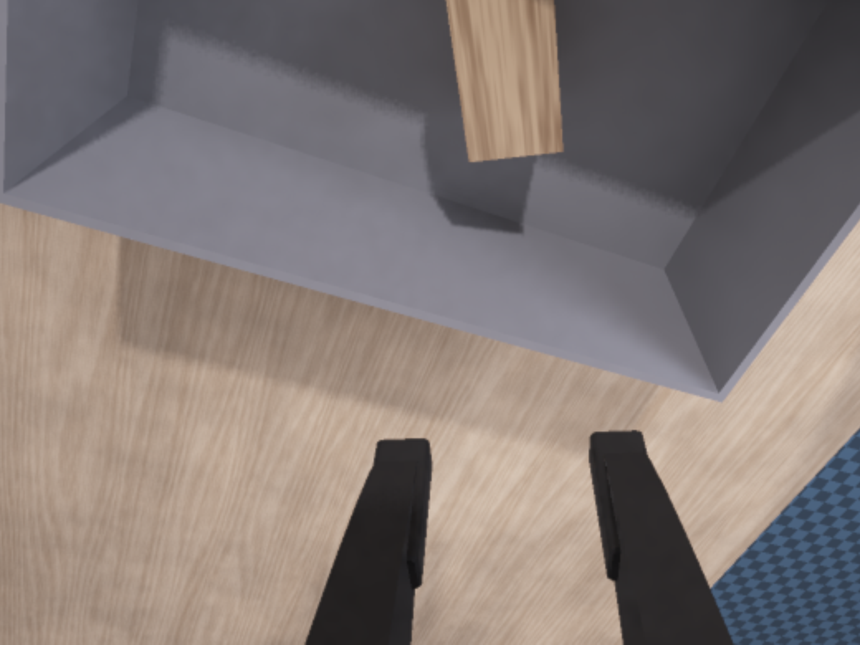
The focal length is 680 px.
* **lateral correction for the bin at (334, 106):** 7 centimeters left
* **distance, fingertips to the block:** 13 centimeters
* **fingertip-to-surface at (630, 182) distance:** 20 centimeters
